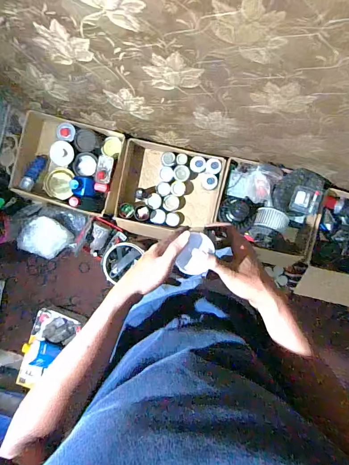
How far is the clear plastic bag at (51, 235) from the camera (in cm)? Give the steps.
Edges: (12, 226), (90, 225)
Actual size: about 34.4 cm
Size in the image = sqrt((90 - 12)^2 + (226 - 225)^2) = 78 px
Focal length: about 310 px
Distance from the camera = focal length * actual size / size in the image = 310 * 34.4 / 78 = 136.7 cm
